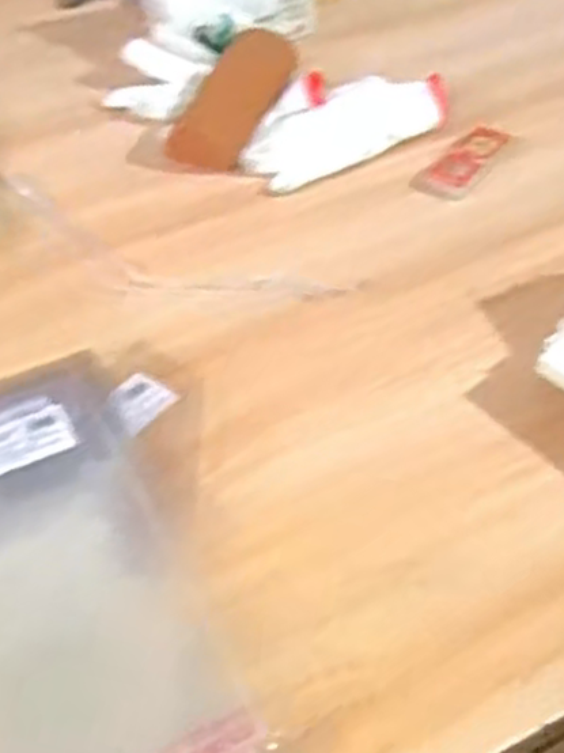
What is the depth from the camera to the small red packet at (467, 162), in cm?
83.8
